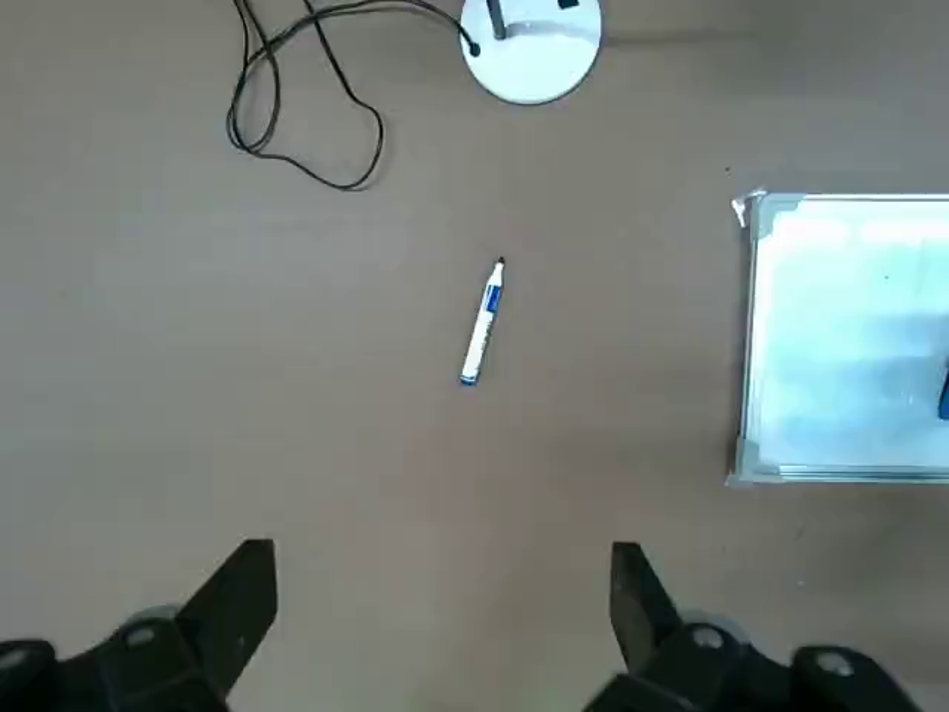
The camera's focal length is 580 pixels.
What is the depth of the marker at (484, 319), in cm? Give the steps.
Physical span ≈ 13.6 cm
Endpoints: (467, 384), (502, 257)
Span in pixels = √((502 - 467)² + (384 - 257)²) = 132 px
Depth = focal length × physical span / span in pixels = 580 × 13.6 / 132 = 59.8 cm
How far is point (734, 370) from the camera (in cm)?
60.1
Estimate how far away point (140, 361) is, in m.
0.625
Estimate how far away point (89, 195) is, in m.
0.608
